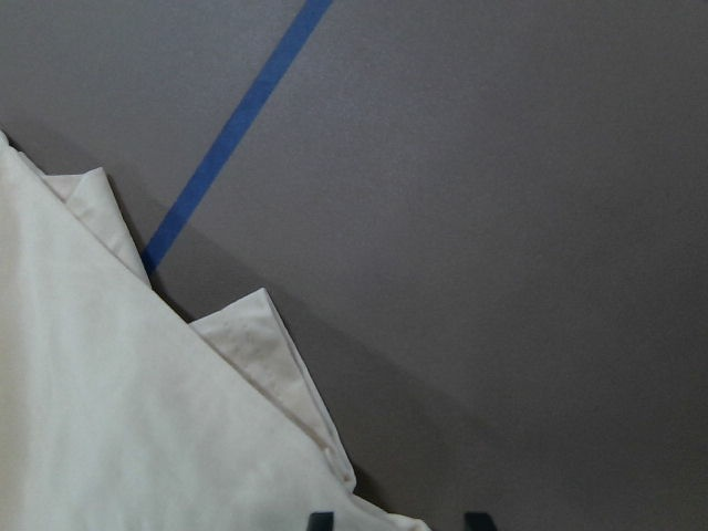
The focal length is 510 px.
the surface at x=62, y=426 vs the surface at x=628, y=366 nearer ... The surface at x=628, y=366
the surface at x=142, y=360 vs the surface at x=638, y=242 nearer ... The surface at x=638, y=242
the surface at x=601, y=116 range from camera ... 17.3 centimeters
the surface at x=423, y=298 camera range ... 18.5 centimeters
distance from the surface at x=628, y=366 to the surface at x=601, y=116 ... 8.4 centimeters
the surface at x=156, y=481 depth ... 18.5 centimeters
